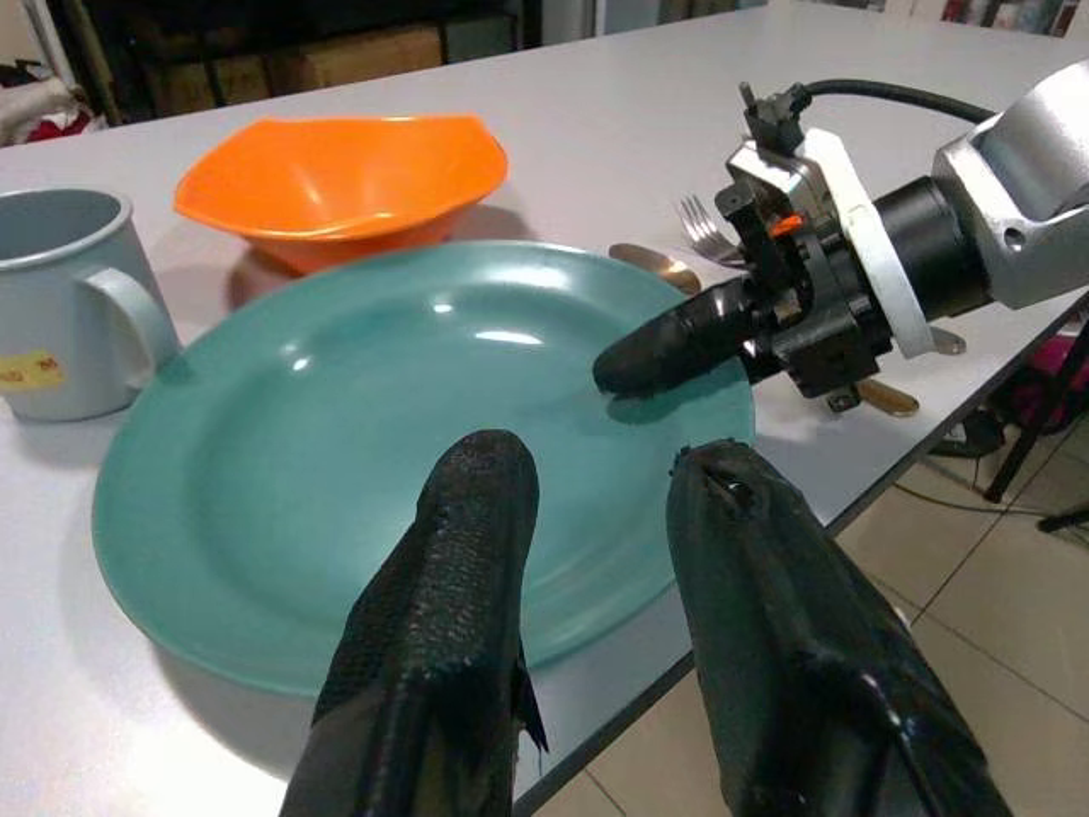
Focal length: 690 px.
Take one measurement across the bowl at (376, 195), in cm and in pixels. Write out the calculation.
True size ≈ 15.1 cm
Edge pixels: (174, 201), (492, 192)
Size in pixels = √((492 - 174)² + (201 - 192)²) = 318 px
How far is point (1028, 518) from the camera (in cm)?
108.6
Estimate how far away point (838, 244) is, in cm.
22.0
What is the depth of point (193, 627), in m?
0.181
